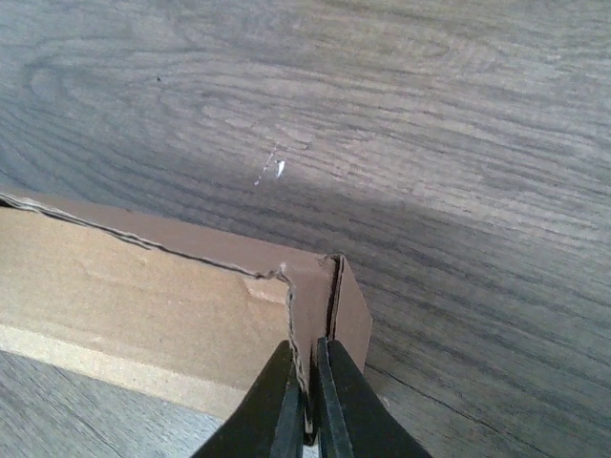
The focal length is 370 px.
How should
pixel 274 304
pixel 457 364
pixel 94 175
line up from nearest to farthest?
pixel 274 304
pixel 457 364
pixel 94 175

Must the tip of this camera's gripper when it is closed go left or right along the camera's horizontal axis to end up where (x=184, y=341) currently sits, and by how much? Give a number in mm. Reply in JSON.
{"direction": "left", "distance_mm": 37}

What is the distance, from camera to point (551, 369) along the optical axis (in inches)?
6.32

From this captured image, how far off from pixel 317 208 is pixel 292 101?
8.5 cm

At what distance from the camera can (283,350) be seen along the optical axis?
0.283ft

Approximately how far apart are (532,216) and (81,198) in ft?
0.95

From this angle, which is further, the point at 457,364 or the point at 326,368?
the point at 457,364

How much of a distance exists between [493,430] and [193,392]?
0.13 m

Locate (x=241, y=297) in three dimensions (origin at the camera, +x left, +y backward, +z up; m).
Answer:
(0.019, -0.112, -0.021)

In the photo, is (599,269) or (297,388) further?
(599,269)

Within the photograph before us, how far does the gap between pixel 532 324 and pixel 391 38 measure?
7.84 inches

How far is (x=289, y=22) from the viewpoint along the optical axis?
284 mm

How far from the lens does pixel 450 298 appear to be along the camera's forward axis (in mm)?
182

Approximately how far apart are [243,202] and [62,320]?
0.13m

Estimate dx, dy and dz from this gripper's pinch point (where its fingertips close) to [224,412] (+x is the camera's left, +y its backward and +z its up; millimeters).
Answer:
(23, -8, -17)

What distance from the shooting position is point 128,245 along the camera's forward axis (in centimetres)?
12.4

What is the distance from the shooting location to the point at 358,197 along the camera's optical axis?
0.21 meters

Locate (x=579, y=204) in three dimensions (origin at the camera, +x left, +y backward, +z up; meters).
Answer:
(-0.137, -0.184, 0.012)

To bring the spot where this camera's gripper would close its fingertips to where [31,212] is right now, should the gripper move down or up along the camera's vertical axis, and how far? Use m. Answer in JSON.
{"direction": "up", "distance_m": 0.041}

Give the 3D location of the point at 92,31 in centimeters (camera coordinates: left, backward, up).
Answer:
(19.8, -34.5, 18.4)

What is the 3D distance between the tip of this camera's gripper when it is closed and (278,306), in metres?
0.02

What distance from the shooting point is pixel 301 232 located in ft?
0.70

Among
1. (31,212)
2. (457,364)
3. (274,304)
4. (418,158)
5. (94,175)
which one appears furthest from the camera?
(94,175)

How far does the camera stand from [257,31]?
11.40 inches

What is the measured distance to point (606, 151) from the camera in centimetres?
19.0

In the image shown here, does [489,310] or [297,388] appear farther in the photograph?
[489,310]

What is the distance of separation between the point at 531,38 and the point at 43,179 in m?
0.35
